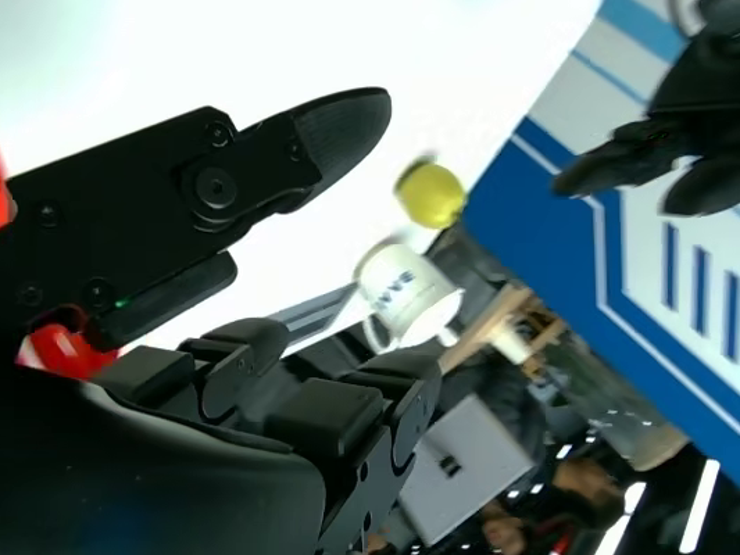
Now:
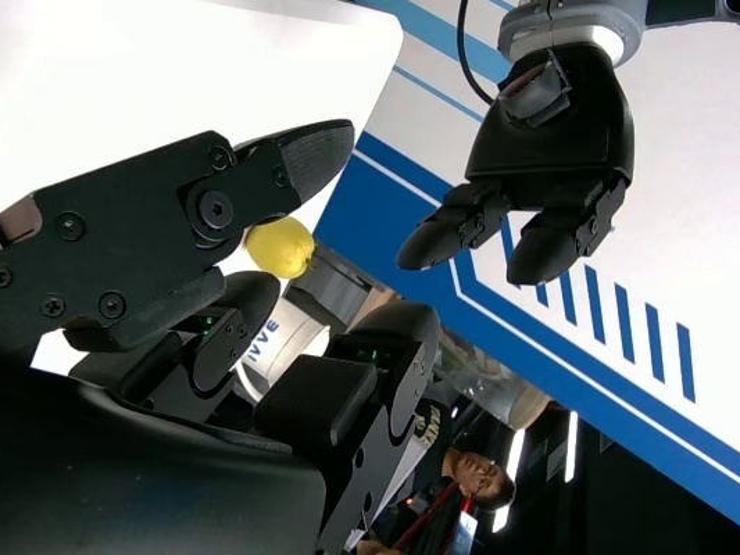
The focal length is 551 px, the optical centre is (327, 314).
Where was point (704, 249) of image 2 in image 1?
out of view
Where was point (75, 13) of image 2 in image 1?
out of view
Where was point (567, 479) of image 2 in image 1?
[683, 550]
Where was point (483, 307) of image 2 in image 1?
[627, 324]
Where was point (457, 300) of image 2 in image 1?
[598, 312]
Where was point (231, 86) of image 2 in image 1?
[417, 10]
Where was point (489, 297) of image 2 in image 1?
[635, 314]
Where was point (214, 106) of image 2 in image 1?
[398, 27]
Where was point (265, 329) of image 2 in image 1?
[399, 281]
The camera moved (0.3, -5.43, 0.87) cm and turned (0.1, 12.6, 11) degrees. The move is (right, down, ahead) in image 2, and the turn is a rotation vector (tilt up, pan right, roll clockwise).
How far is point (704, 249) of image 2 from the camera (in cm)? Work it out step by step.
Same point in image 1: out of view, so can't triangulate
Estimated depth ~ 99.6 cm
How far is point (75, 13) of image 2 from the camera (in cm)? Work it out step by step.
Same point in image 1: out of view, so can't triangulate
Estimated depth ~ 21.7 cm
